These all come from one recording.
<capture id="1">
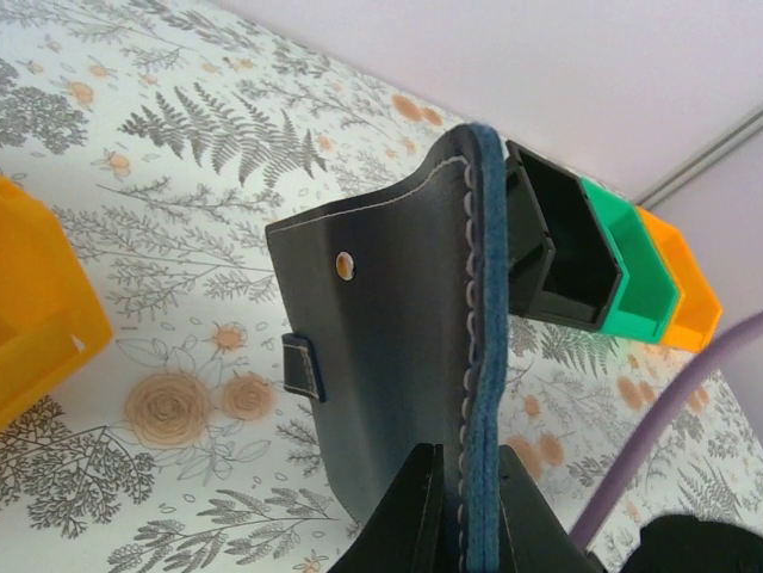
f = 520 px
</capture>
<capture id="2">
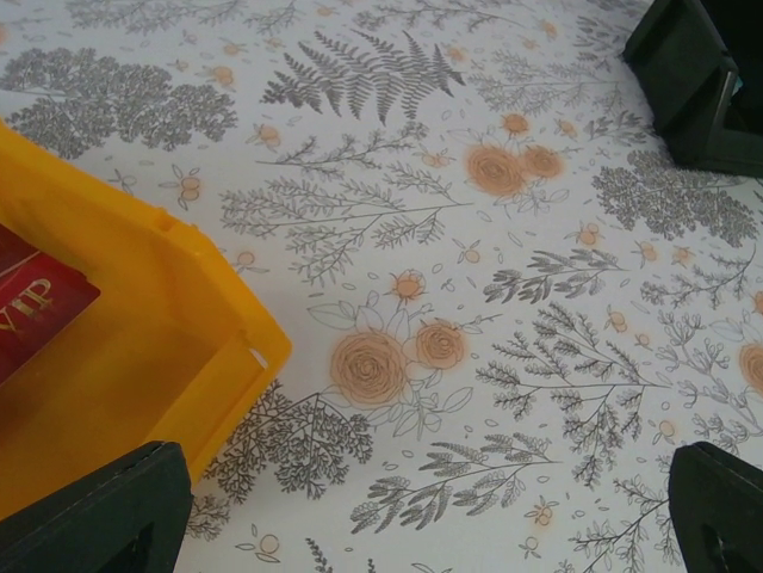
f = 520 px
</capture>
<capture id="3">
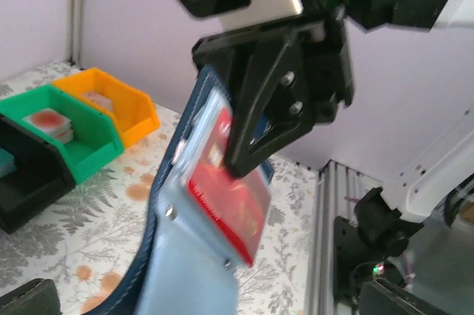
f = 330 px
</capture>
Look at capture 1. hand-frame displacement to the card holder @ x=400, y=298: 0.5 inches left / 1.1 inches up / 0.7 inches forward.
